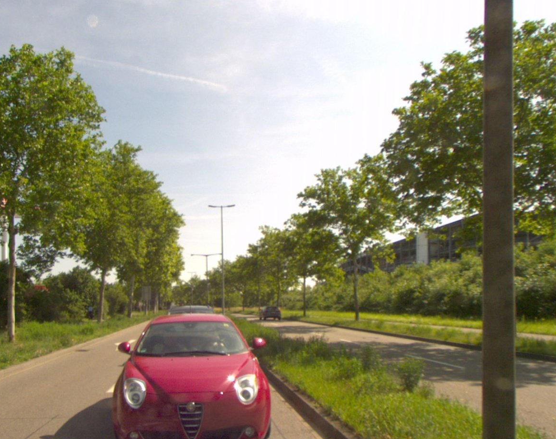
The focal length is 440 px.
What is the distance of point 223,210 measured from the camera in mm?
38429

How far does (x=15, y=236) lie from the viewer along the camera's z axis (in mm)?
14238

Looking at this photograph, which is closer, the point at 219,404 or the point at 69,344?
the point at 219,404

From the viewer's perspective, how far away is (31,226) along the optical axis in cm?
1462

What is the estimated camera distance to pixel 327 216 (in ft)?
109

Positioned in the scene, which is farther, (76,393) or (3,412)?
(76,393)

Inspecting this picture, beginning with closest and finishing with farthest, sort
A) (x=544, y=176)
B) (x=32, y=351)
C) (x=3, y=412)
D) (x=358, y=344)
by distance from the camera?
(x=3, y=412)
(x=32, y=351)
(x=544, y=176)
(x=358, y=344)

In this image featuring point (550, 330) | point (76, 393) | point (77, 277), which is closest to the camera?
point (76, 393)

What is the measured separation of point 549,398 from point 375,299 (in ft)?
160

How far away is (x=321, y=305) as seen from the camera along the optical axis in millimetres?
79185

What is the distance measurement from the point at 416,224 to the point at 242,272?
54727 millimetres

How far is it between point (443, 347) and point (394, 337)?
4.45 m

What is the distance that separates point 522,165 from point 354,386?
4.45 metres

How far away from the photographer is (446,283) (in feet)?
141

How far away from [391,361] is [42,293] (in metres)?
31.8

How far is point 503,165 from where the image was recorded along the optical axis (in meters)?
3.88

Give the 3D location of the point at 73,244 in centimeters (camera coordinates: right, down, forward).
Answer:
(-829, 91, 1655)

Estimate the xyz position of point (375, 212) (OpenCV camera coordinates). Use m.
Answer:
(6.13, -0.19, 31.67)

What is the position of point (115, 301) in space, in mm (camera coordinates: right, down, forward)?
(-27427, 13386, 68559)

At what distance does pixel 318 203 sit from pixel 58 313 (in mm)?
25450

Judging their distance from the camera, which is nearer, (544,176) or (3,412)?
(3,412)

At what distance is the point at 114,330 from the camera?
2330 cm

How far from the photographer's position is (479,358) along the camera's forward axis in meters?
14.0
